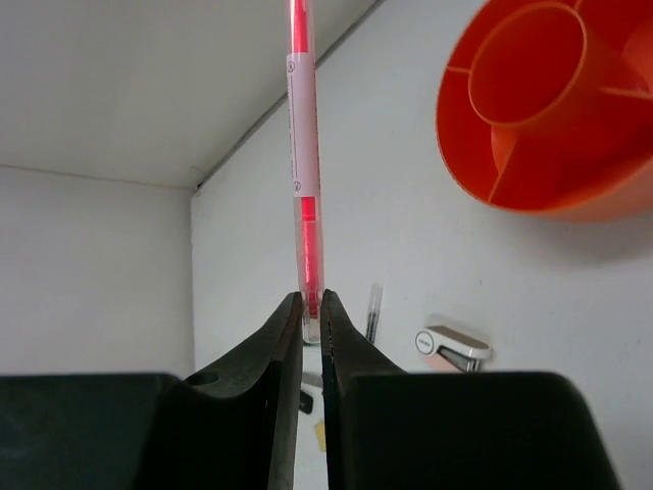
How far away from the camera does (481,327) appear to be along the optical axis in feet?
1.13

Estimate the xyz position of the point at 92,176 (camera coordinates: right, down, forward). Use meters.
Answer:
(-0.520, -0.158, 0.880)

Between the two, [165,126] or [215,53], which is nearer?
[215,53]

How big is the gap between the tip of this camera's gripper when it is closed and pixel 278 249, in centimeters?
48.4

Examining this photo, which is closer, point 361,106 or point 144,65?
point 361,106

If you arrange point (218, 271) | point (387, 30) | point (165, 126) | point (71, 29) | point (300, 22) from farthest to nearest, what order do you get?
point (218, 271), point (165, 126), point (71, 29), point (387, 30), point (300, 22)

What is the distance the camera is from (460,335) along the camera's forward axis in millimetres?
355

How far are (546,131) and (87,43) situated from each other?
0.57 meters

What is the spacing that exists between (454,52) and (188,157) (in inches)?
27.38

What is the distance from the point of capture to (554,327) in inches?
11.71

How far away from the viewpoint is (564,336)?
291mm

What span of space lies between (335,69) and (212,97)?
23.1 centimetres

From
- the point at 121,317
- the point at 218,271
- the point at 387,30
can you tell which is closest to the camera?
the point at 387,30

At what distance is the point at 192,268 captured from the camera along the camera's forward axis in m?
0.93

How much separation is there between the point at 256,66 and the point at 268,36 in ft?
0.21

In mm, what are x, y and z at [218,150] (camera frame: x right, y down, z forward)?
(-226, -201, 831)

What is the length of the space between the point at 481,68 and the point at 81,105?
0.65 m

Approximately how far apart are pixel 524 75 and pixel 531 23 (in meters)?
0.04

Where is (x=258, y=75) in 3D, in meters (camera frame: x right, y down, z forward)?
(-0.107, -0.266, 0.618)

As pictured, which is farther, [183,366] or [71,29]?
[183,366]

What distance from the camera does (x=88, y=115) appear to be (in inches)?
26.55

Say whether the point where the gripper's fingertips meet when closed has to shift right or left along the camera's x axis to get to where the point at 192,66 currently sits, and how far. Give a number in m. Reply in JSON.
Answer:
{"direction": "left", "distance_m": 0.194}

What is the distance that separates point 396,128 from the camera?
1.454ft

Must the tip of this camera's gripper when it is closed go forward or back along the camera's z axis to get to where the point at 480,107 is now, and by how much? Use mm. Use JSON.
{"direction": "forward", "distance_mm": 82}

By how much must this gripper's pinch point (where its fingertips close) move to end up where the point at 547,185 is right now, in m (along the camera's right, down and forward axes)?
(0.141, -0.058, 0.099)

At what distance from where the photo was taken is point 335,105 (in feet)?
1.76

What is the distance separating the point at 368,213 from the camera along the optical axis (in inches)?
18.47
